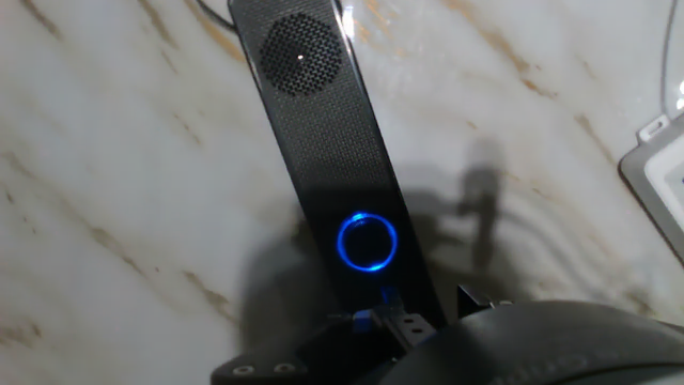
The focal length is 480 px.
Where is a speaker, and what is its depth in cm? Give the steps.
Location: (293, 37)
Edges: (292, 178), (384, 146)
Apparent size = sqrt((384 - 292)^2 + (178 - 146)^2) = 97 px
Physical size ≈ 5.7 cm
Distance = focal length * physical size / apparent size = 480 * 5.7 / 97 = 28.2 cm
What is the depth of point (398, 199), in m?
0.287
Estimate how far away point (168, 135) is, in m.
0.332
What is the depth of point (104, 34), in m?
0.322
